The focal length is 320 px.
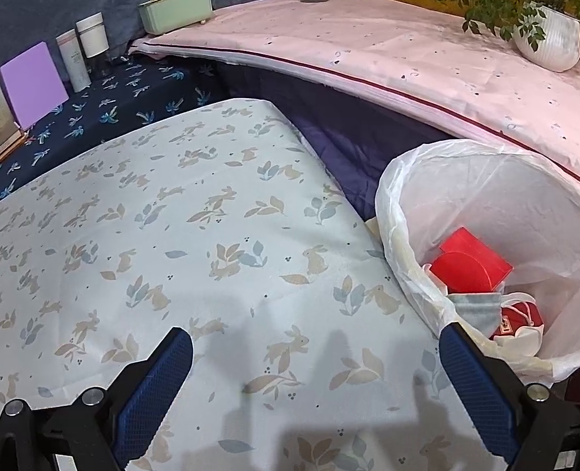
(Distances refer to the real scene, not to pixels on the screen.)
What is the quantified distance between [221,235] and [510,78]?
0.498 metres

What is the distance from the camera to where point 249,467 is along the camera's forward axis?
0.478 feet

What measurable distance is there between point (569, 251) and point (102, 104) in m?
0.878

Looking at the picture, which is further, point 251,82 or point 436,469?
point 251,82

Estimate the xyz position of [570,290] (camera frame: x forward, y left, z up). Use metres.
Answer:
(0.245, -0.298, -0.060)

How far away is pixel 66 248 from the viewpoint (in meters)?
0.273

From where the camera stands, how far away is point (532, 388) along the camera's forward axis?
61 millimetres

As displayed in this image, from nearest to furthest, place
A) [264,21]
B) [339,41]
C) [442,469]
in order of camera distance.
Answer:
[442,469] < [339,41] < [264,21]

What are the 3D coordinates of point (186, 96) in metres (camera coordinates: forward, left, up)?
(0.695, 0.251, 0.330)

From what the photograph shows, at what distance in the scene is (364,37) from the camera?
512 mm

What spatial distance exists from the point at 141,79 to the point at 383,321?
0.784 metres

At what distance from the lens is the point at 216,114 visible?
1.336 ft

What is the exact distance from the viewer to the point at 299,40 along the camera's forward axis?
1.512 ft

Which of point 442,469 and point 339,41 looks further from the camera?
point 339,41

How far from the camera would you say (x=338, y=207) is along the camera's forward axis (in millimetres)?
267

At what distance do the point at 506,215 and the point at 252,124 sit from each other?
13.00 inches

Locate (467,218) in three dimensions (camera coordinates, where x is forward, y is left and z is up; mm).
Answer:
(357, -219, 21)

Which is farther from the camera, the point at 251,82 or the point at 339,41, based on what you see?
the point at 251,82

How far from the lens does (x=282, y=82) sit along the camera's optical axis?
0.659 m

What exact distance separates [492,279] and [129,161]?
17.75 inches

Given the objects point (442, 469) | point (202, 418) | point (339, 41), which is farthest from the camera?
point (339, 41)

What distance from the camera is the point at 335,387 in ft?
0.565

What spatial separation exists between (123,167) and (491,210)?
449 mm
